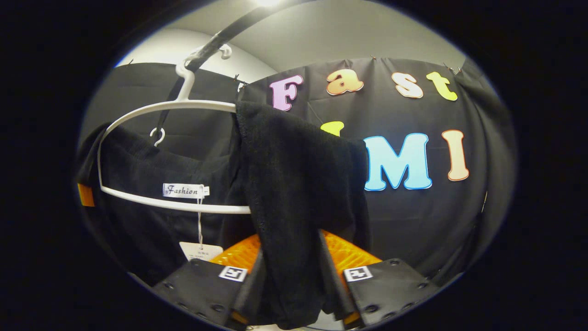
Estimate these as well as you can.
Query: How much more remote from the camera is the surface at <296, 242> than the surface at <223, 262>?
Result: 39 mm
